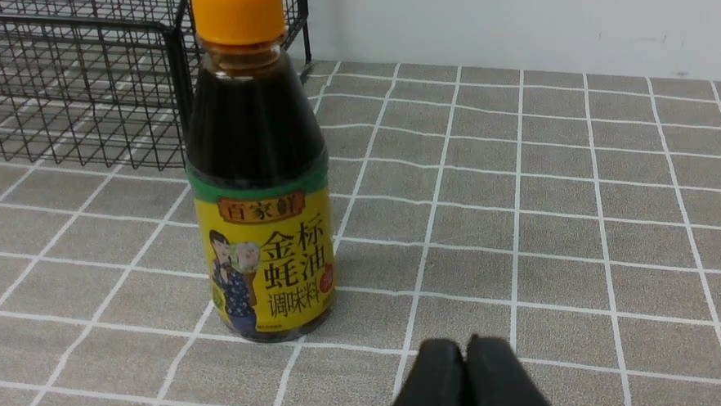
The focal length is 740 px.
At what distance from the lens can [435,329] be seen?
34.7 cm

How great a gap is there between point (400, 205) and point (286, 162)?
0.486 ft

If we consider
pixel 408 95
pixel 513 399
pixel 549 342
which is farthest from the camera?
pixel 408 95

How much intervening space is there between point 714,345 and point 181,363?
9.53 inches

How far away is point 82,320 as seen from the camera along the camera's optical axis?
1.184 feet

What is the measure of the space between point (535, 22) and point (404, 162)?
17.5 cm

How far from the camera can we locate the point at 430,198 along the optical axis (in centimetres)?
43.5

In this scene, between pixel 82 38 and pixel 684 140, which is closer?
pixel 684 140

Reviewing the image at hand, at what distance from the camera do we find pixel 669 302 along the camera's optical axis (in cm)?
35.7

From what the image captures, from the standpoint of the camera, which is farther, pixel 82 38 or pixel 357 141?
pixel 82 38

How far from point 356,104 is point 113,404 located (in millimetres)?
281

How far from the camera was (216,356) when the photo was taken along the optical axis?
1.111ft

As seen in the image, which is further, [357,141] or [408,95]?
[408,95]

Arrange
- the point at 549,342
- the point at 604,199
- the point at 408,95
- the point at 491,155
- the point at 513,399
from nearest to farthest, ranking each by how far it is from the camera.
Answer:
1. the point at 513,399
2. the point at 549,342
3. the point at 604,199
4. the point at 491,155
5. the point at 408,95

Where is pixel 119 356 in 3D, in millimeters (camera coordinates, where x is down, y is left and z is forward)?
(67, 105, 341)

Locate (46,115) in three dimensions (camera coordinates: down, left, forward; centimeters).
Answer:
(-5.9, 20.9, 52.4)

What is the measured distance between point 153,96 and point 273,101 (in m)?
0.289

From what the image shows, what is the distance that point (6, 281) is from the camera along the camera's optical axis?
0.385 meters

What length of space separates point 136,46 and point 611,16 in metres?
0.364

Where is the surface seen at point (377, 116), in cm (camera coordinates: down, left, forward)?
(-6.0, -1.2, 51.6)

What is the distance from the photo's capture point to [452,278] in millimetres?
376

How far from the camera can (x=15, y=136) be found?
0.502m

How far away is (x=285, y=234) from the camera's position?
30.8cm
